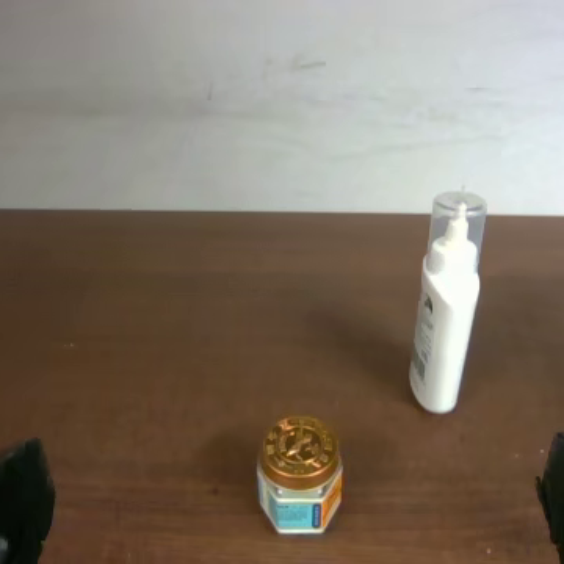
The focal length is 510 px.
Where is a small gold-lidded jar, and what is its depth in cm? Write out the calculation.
Location: (298, 469)
Edges: (300, 417), (300, 533)
Apparent size = 533 - 417 = 116 px
Physical size ≈ 5.9 cm
Distance = focal length × physical size / apparent size = 510 × 5.9 / 116 = 25.9 cm
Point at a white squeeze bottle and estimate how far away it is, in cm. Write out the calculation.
Location: (448, 300)
Edges: (420, 305), (474, 311)
Apparent size = √((474 - 420)² + (311 - 305)²) = 54 px
Physical size ≈ 3.2 cm
Distance = focal length × physical size / apparent size = 510 × 3.2 / 54 = 30.2 cm
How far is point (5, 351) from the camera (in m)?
0.41
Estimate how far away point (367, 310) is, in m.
0.45
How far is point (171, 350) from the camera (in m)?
0.41
